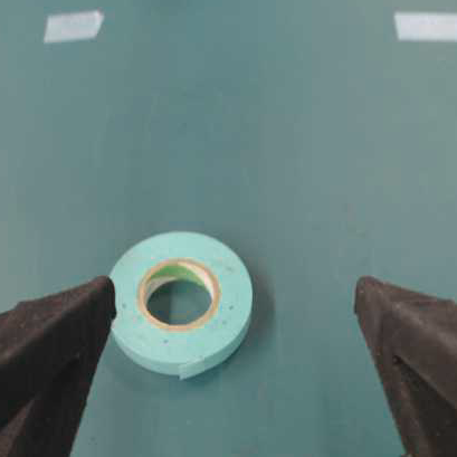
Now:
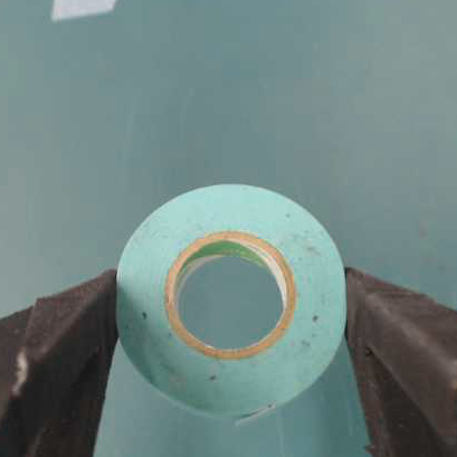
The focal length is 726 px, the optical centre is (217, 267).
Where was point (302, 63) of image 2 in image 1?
[252, 81]
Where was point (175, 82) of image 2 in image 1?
[146, 92]
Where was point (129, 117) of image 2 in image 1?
[104, 117]
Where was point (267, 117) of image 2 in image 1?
[222, 121]
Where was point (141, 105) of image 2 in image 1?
[115, 108]
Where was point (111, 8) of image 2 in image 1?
[94, 35]
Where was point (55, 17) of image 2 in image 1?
[47, 40]
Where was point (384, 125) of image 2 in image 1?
[319, 130]
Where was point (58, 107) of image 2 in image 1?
[45, 108]
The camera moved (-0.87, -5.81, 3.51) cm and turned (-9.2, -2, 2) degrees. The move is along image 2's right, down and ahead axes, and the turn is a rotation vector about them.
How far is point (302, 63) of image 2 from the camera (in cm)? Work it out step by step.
Match in image 1: (252, 81)
Lens distortion: small
Without the rotation = (252, 81) rotated by (9.2, 2, -2) degrees = (271, -52)
Parallax in y = -52 - 63 = -115 px
Pixels from centre = -52 - 267 = -319 px
Depth = (focal length × move down - pixels from centre × move ahead) / parallax = (726 × (-5.81) - (-319) × 3.51) / (-115) = (-4218.06 - (-1119.69)) / (-115) = -3098.37 / (-115) = 26.9 cm
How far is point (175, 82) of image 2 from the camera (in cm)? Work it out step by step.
Match in image 1: (146, 92)
Lens distortion: small
Without the rotation = (146, 92) rotated by (9.2, 2, -2) degrees = (160, -34)
Parallax in y = -34 - 82 = -116 px
Pixels from centre = -34 - 267 = -301 px
Depth = (focal length × move down - pixels from centre × move ahead) / parallax = (726 × (-5.81) - (-301) × 3.51) / (-116) = (-4218.06 - (-1056.51)) / (-116) = -3161.55 / (-116) = 27.3 cm
